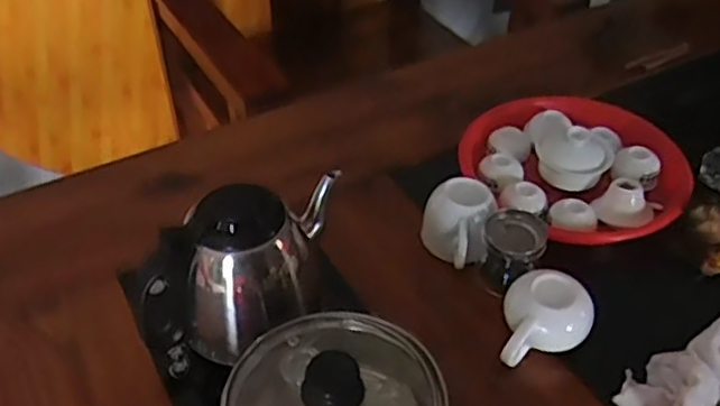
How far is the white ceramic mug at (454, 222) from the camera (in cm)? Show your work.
Endpoints: (469, 177), (445, 261)
Actual span: about 8.9 cm
Span in the image = sqrt((469 - 445)^2 + (261 - 177)^2) = 87 px
Focal length: about 720 px
Depth = focal length * actual span / span in the image = 720 * 8.9 / 87 = 73.7 cm
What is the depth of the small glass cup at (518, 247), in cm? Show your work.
Endpoints: (501, 209), (501, 296)
Actual span: about 8.5 cm
Span in the image = 296 - 209 = 87 px
Depth = focal length * actual span / span in the image = 720 * 8.5 / 87 = 70.3 cm
